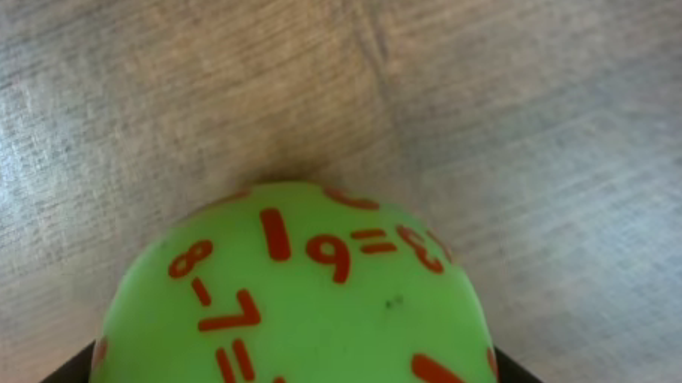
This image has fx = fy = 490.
(1) How far do you reckon pixel [233, 261] is from pixel [90, 99] in cm? Leave out the unit.
Solution: 5.8
(2) Which is closer to where the photo was taken from, pixel [167, 177] or pixel [233, 261]?
Solution: pixel [233, 261]
(3) Pixel [90, 99] — depth in cm? Leave out the unit.
Solution: 9.7
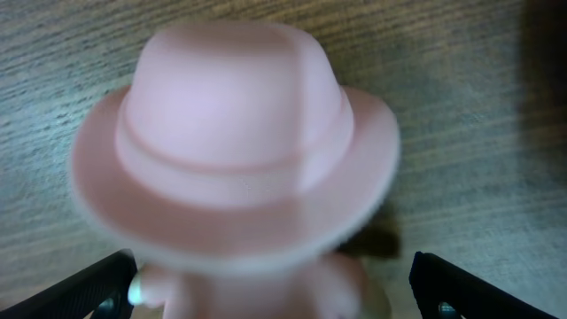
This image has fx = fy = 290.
(4) How far do you reckon pixel [272, 21] is from pixel [482, 291] in cm? Leave out the unit.
Solution: 9.4
(5) Which is closer to where the photo was taken from, pixel [156, 29] or pixel [482, 291]?
Solution: pixel [482, 291]
(6) Pixel [350, 88] — depth in cm? Leave out the unit.
Solution: 9.4
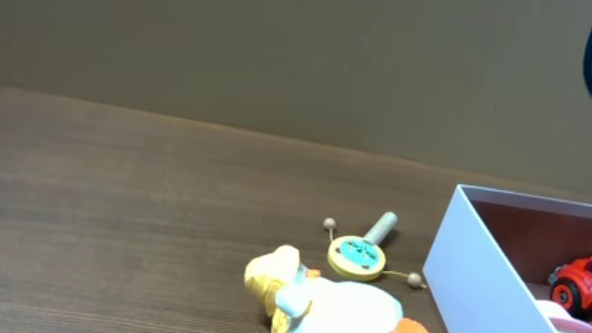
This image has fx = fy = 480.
(7) How far do you reckon pixel [321, 264] is from pixel [69, 277] in cm? Leave out the unit.
Solution: 18.9
(8) Which is closer to where the photo was taken from, pixel [279, 30] or pixel [545, 236]?
Solution: pixel [545, 236]
(9) Pixel [193, 40] — depth in cm? Leave out the unit.
Solution: 57.1
